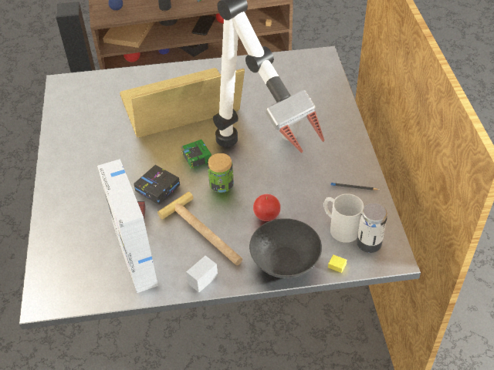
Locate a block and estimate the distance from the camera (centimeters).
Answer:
[336,264], 175.9 centimeters

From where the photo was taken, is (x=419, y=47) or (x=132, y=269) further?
(x=419, y=47)

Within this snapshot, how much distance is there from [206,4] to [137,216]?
1.637m

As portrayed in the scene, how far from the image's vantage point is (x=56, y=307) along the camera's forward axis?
1.710 m

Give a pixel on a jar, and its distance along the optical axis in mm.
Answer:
(221, 173), 1901 mm

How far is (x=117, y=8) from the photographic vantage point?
2885 millimetres

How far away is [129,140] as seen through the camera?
2.125 meters

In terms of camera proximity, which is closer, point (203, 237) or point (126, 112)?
point (203, 237)

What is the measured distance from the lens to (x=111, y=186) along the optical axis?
1.607m

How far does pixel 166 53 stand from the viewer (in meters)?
3.176

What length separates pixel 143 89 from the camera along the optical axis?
2.276 m

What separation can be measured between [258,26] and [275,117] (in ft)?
4.620

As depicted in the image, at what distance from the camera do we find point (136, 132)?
2099mm

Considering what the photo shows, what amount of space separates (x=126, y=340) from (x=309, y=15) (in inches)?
94.52

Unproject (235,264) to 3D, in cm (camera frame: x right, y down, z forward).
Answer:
(-3.0, 21.1, 177.5)

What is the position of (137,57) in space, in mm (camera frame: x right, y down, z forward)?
(-506, -592, 3111)

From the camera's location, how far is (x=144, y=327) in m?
2.689

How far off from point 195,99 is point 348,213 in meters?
0.589

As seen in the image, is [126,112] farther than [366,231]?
Yes
